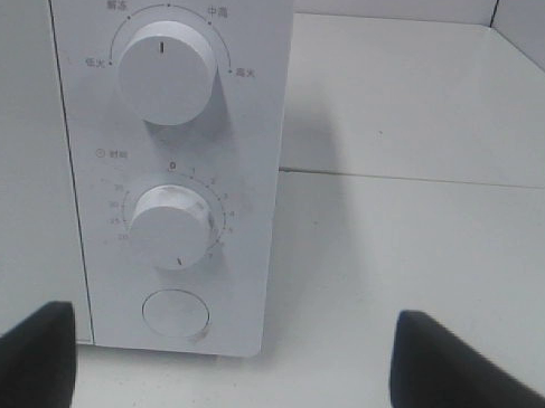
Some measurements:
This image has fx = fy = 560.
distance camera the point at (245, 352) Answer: Looks like 30.8 centimeters.
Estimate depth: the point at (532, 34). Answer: Close to 86.1 centimeters.
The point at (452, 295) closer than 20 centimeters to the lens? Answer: no
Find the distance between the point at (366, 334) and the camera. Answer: 35.0 centimeters or so.
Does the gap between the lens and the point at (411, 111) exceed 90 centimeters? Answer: no
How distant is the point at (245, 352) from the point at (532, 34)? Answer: Best guess: 76.0 centimeters.
